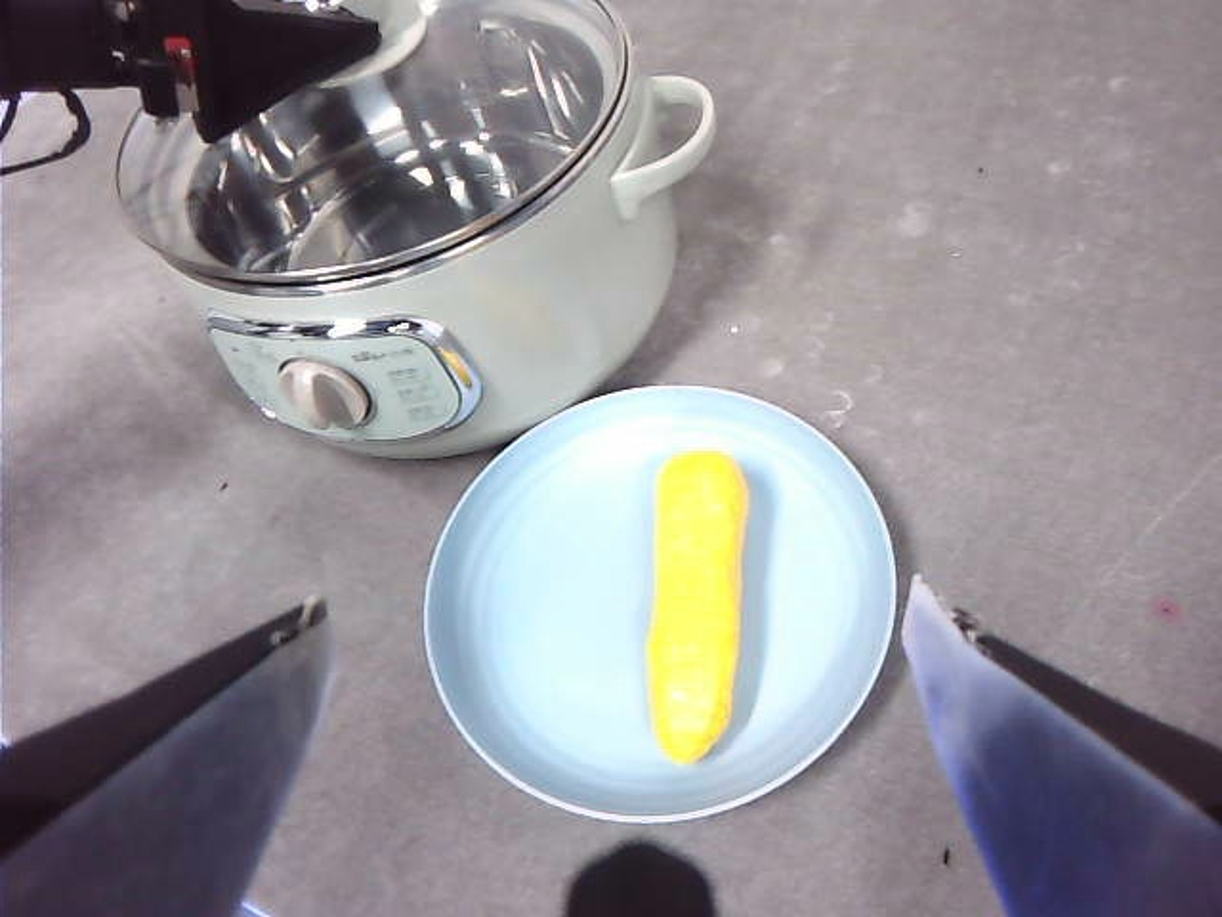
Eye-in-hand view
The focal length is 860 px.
Estimate the real-world distance between the plate located at (501, 633) and the corn located at (697, 598).
Answer: roughly 9.4 centimetres
will need to grip the corn, how wide is it
Answer: roughly 3.4 centimetres
Compute the depth of the plate in camera coordinates.
Answer: roughly 37.8 centimetres
How far does the camera sit from the corn?
Answer: roughly 33.9 centimetres
How long is the corn, as best you can tell?
Answer: roughly 12.8 centimetres
